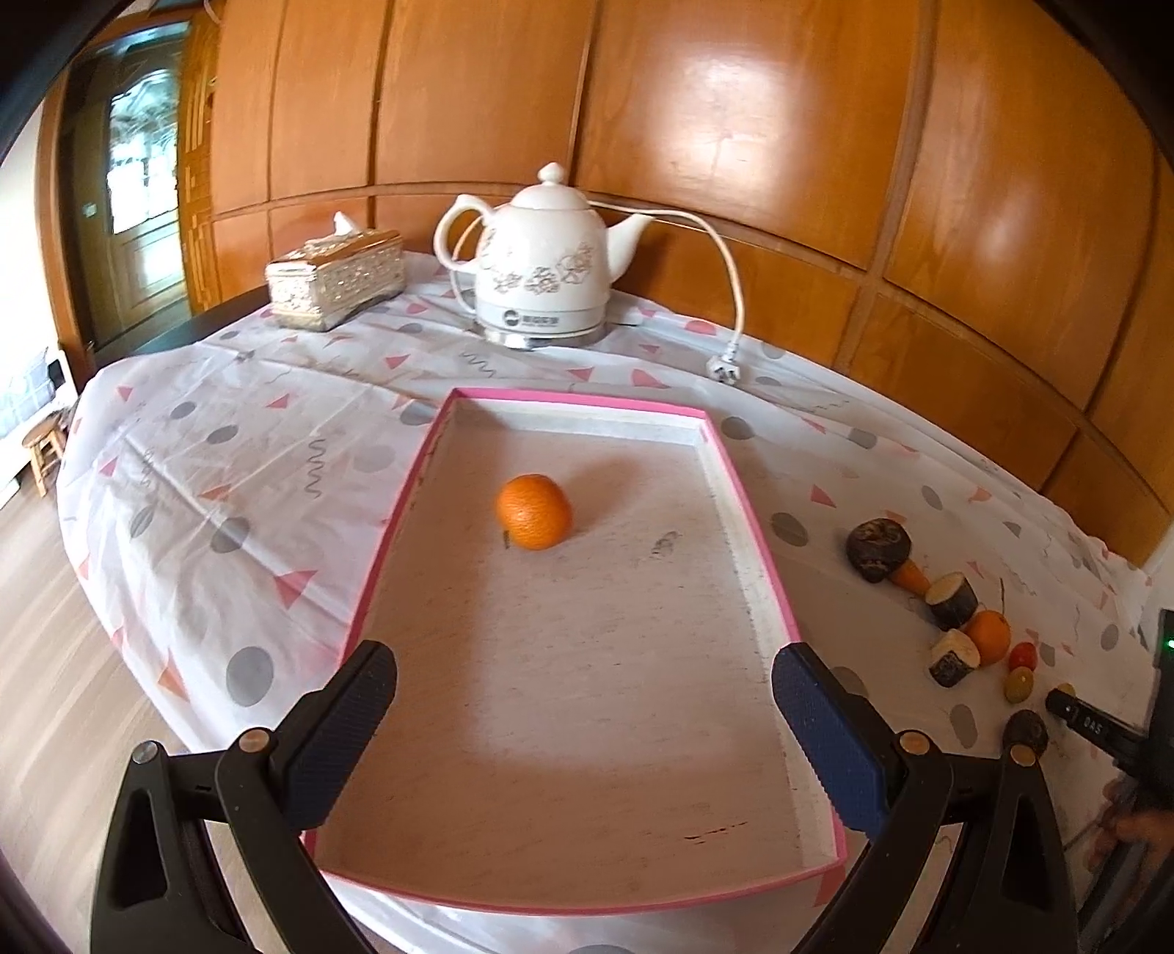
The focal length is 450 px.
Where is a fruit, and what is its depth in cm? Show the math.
Pixel: (532, 505)
Edges: (513, 479), (554, 545)
Apparent size = sqrt((554 - 513)**2 + (545 - 479)**2) = 78 px
Actual size ~ 3.8 cm
Depth = focal length * actual size / apparent size = 450 * 3.8 / 78 = 21.9 cm
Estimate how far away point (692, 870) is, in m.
0.12
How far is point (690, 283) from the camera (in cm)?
48.6
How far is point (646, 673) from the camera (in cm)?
19.1
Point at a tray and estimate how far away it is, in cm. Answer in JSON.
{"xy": [585, 743], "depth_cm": 16.3}
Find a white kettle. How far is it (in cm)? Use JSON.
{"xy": [548, 263], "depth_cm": 38.3}
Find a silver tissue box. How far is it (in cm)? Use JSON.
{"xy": [348, 269], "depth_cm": 44.3}
